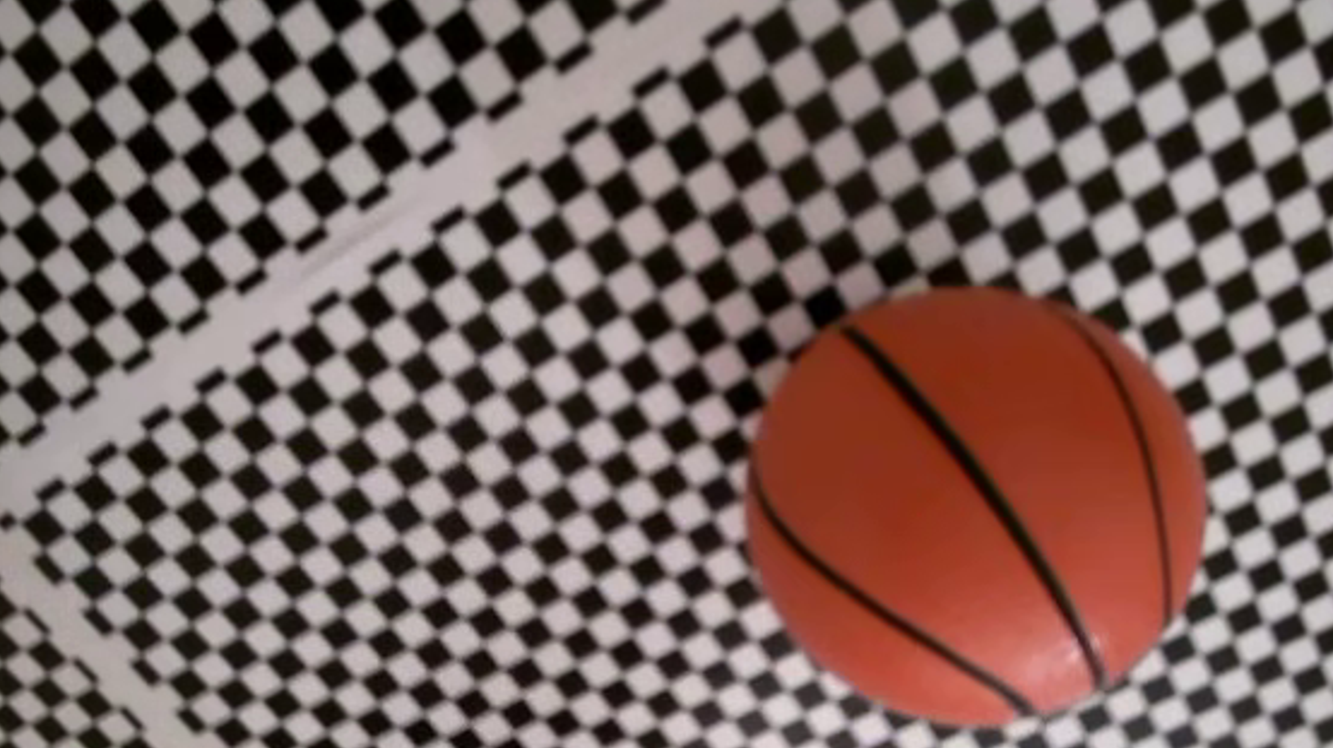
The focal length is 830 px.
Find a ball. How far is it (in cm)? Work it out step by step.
Pixel: (975, 506)
Edge pixels: (747, 506), (1204, 506)
Size in the image = 1204 − 747 = 457 px
Actual size ≈ 5.7 cm
Distance = focal length × actual size / size in the image = 830 × 5.7 / 457 = 10.4 cm
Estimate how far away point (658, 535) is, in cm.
15.1
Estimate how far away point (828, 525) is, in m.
0.11
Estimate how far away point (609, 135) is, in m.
0.12
